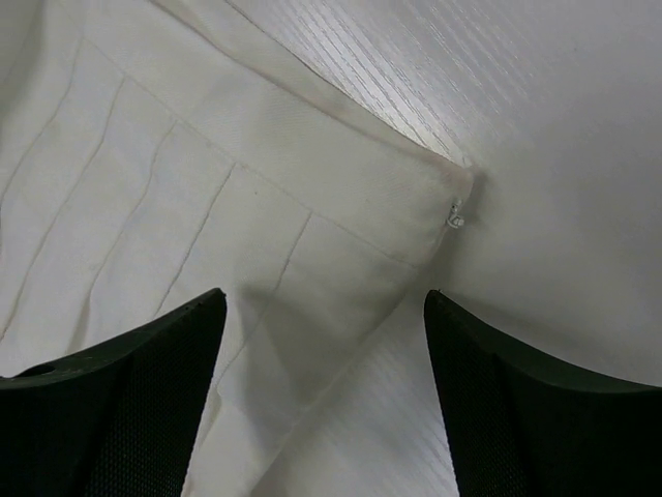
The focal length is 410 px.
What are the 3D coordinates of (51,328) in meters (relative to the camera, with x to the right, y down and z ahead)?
(-0.157, 0.045, 0.218)

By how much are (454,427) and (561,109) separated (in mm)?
99

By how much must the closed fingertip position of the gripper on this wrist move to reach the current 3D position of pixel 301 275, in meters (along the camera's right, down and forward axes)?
(-0.009, -0.007, 0.010)

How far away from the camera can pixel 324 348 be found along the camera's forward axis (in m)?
0.162

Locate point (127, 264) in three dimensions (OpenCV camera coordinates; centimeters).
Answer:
(-10.1, 0.9, 19.2)

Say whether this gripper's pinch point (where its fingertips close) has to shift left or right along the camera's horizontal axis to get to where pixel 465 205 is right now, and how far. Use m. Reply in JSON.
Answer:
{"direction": "right", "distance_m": 0.049}

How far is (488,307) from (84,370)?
4.75 inches

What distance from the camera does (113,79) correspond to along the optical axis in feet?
0.606

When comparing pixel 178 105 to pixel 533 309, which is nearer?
pixel 533 309

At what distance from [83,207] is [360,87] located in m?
0.155

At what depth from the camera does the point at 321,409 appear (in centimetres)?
17.8

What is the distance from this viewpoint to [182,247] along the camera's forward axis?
18.0 cm

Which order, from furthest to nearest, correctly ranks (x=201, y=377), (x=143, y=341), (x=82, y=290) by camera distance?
1. (x=82, y=290)
2. (x=201, y=377)
3. (x=143, y=341)

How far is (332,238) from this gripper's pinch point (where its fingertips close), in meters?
0.022

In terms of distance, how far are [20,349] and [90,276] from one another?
0.241ft

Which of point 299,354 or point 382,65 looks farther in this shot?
point 299,354

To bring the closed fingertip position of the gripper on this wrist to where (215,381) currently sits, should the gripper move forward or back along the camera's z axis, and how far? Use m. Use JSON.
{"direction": "forward", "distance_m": 0.034}

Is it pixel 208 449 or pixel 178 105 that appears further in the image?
pixel 208 449

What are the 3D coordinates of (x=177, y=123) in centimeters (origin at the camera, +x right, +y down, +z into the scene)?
(-7.1, -5.3, 17.6)

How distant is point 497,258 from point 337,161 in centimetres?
6.6

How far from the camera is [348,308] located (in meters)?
0.154

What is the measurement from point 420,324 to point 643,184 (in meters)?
0.084

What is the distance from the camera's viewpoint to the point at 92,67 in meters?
0.189

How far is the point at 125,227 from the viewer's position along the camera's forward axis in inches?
7.61

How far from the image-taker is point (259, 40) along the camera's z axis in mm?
155

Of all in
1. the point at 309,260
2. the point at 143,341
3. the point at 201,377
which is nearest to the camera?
the point at 143,341

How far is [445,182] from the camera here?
0.448ft
